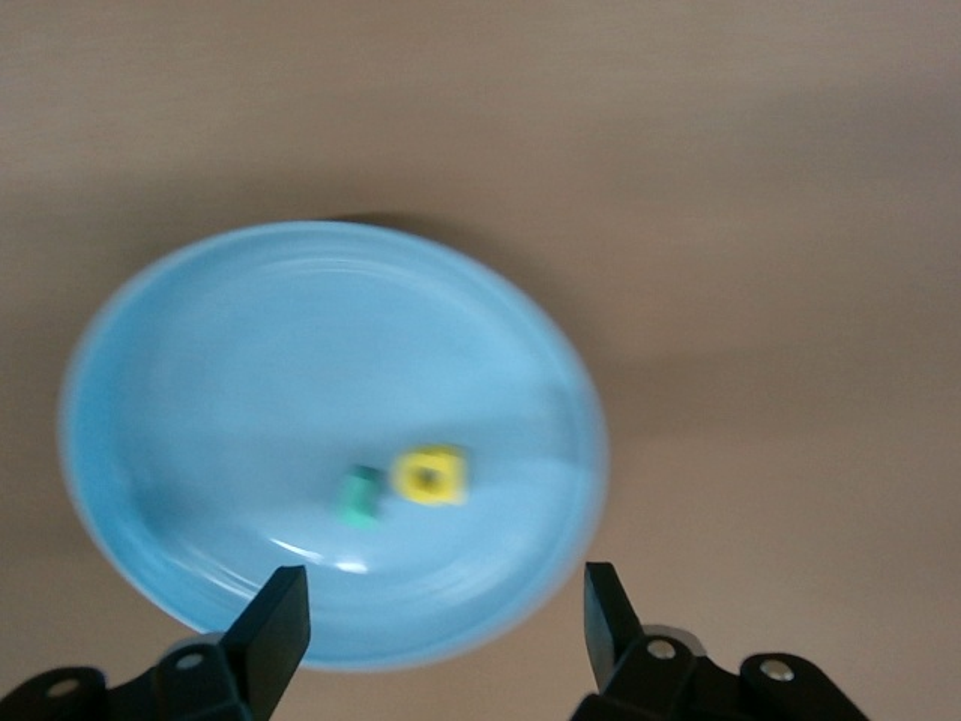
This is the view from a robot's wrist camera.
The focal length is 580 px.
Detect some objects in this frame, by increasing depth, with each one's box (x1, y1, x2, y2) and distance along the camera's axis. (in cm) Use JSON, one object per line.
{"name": "blue plate", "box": [60, 222, 607, 670], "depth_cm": 22.8}
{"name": "green plastic block", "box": [338, 466, 383, 527], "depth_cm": 24.1}
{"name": "yellow plastic block", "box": [392, 445, 467, 506], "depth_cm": 24.1}

